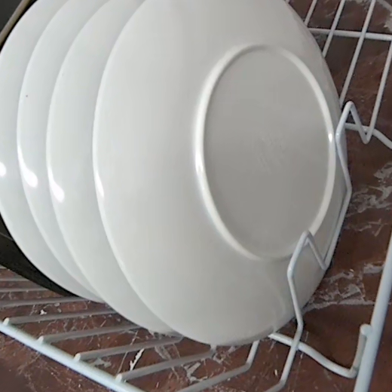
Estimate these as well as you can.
3D dist point (390, 189) to point (130, 24): 214 millimetres.
distance from camera to point (51, 83): 254 millimetres.
estimated depth of point (26, 349): 411 millimetres.
point (7, 112) observed depth: 263 millimetres.
point (130, 24) camera distance: 245 millimetres.
depth at point (98, 19): 260 millimetres.
